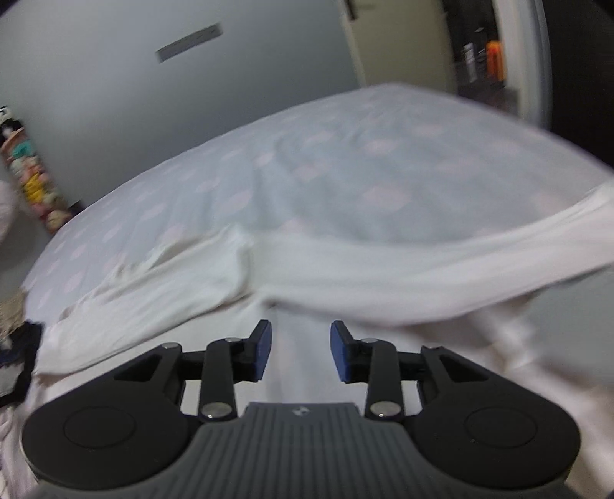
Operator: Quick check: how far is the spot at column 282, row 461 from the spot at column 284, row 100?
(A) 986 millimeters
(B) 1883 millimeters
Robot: (B)
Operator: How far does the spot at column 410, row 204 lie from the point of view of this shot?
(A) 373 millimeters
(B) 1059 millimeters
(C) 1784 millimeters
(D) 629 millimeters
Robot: (A)
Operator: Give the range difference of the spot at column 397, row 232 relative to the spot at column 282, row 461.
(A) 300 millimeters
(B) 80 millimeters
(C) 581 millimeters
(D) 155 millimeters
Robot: (A)
